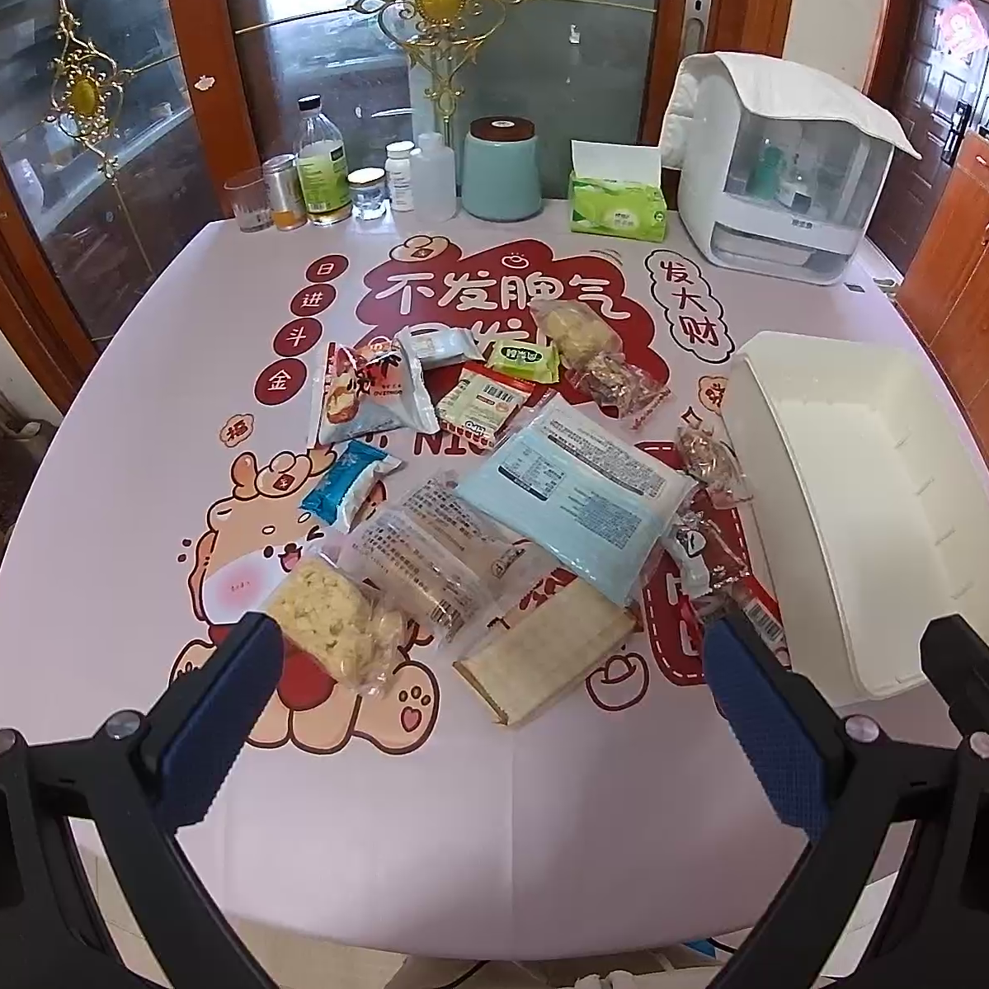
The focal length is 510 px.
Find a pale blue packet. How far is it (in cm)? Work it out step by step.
Position in the image: (572, 494)
Edge pixels: (499, 446), (657, 544)
Apparent size = √((657 - 499)² + (544 - 446)²) = 186 px
Actual size ≈ 13.9 cm
Depth = focal length × actual size / apparent size = 510 × 13.9 / 186 = 38.1 cm
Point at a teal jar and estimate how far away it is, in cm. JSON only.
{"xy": [500, 168], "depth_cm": 56.9}
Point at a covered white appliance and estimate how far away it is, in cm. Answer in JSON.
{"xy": [779, 172], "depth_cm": 46.4}
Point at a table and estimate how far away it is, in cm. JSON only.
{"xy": [492, 824], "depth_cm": 26.4}
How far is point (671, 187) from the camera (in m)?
0.647
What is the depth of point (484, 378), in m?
0.449
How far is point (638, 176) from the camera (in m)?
0.579
